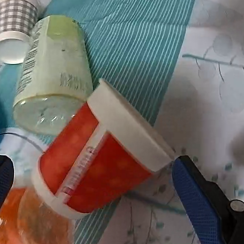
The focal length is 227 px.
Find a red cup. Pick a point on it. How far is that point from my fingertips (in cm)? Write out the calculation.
Where the fingertips would meet: pixel (90, 157), depth ≈ 13.1 cm
Red cup: pixel (99, 161), depth ≈ 11.4 cm
Forward = object depth - fingertip depth = 11.4 - 13.1 = -1.7 cm
Right of the fingertips ≈ 0.5 cm
Down from the fingertips ≈ -0.2 cm
Total distance = sqrt(forward^2 + right^2 + down^2) = sqrt((-1.7)^2 + 0.5^2 + (-0.2)^2) = 1.8 cm
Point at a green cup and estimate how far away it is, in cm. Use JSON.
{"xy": [55, 66], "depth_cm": 17.1}
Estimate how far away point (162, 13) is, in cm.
22.6
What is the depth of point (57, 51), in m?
0.180
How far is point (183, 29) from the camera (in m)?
0.203
